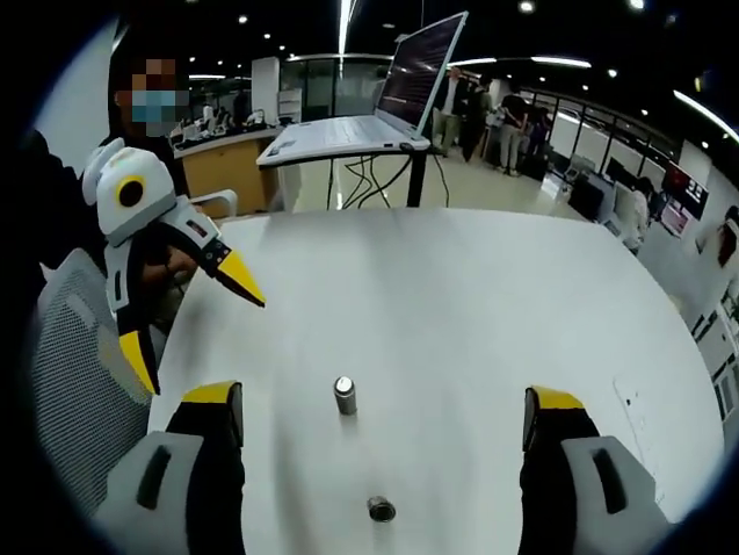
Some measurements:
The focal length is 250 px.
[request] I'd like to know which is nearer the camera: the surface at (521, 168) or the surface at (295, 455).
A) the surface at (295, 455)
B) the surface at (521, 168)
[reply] A
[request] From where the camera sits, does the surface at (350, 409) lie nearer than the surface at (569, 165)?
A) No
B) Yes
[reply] B
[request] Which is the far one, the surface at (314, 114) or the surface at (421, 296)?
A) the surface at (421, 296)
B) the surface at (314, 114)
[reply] B
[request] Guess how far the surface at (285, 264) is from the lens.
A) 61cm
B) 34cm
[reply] B
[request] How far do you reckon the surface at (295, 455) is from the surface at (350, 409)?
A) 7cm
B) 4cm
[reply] A
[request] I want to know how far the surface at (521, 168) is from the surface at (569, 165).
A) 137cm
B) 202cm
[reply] A
